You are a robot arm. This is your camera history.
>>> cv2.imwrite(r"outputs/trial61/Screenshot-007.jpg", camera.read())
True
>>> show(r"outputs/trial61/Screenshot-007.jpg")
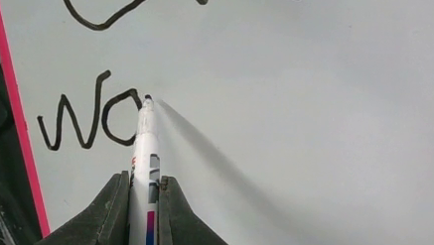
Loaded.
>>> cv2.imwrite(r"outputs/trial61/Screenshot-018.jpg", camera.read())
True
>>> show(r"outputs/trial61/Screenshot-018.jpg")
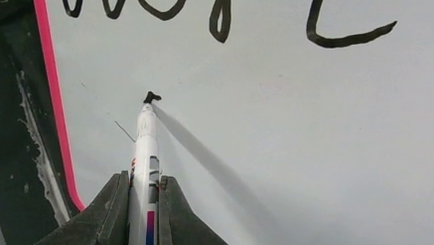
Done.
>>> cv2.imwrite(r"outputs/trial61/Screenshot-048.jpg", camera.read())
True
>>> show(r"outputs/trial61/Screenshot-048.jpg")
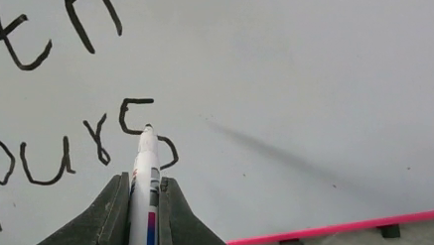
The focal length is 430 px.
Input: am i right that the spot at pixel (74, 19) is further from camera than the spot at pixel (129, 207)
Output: Yes
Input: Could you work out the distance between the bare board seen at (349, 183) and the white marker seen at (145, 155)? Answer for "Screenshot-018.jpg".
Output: In the real scene, the bare board seen at (349, 183) and the white marker seen at (145, 155) are separated by 0.082 meters, point to point.
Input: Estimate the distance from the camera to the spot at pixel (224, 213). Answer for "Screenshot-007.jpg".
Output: Along the camera's viewing axis, the spot at pixel (224, 213) is 0.219 meters out.
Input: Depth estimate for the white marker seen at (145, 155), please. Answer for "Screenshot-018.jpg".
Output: The distance from the camera to the white marker seen at (145, 155) is 0.156 meters.
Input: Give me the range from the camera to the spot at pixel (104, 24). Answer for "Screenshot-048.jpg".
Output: The camera sees the spot at pixel (104, 24) at a depth of 0.219 meters.
